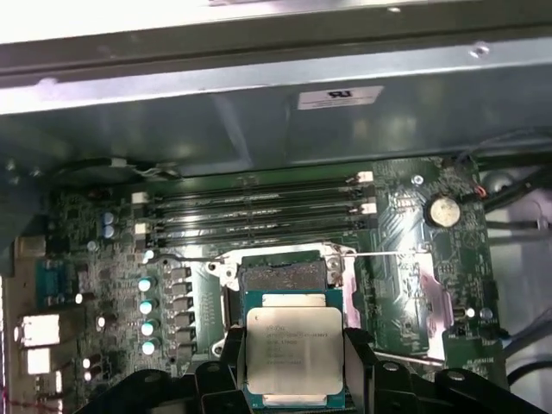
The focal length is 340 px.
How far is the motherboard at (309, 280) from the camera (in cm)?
22.7
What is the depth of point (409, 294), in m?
0.231
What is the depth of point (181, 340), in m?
0.225
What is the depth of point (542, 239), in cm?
24.6
